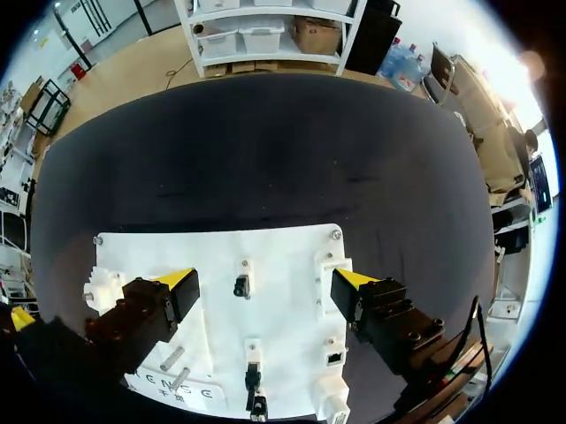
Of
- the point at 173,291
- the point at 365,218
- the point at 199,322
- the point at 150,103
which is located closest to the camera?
the point at 173,291

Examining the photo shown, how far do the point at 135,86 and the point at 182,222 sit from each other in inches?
71.61

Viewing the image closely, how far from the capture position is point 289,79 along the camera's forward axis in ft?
0.733

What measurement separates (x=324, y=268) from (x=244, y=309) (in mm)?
81

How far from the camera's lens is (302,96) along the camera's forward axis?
215mm

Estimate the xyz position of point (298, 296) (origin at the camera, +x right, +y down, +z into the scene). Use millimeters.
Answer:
(24, 82, 156)

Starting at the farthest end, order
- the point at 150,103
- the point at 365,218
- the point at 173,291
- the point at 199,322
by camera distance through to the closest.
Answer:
the point at 150,103
the point at 365,218
the point at 199,322
the point at 173,291

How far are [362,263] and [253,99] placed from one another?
0.231 metres

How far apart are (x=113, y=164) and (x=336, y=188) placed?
0.290 meters

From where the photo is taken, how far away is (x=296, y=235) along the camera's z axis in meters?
0.169

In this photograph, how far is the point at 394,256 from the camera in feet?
0.557

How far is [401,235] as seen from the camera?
17.5 centimetres

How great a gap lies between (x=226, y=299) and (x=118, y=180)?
0.200m

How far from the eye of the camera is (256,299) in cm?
15.5

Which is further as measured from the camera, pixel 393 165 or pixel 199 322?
pixel 393 165

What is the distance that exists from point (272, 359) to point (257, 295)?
74 mm

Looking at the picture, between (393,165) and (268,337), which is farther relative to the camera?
(393,165)

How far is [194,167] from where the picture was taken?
0.187 meters

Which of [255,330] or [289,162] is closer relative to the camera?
[255,330]

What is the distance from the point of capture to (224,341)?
14.3cm

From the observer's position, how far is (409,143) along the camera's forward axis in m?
0.207

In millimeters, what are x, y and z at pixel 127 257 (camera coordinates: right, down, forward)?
(-161, 57, 157)

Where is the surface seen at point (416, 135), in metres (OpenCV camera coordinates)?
(0.223, -0.111, 0.211)
